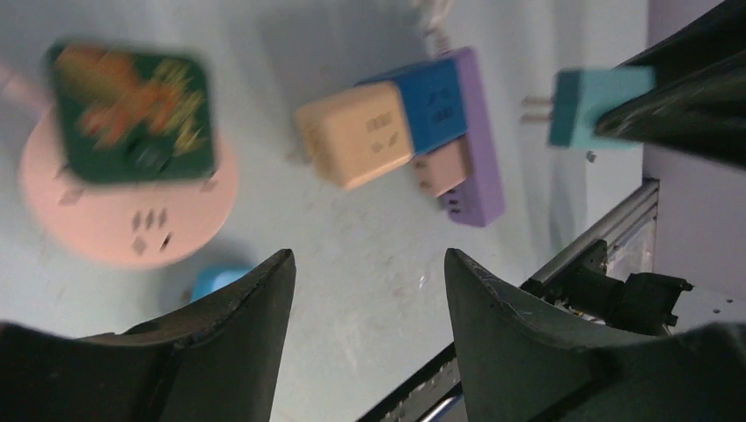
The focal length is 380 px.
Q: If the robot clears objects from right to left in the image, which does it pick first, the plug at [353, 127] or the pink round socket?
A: The plug
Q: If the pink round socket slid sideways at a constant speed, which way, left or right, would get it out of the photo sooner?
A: Left
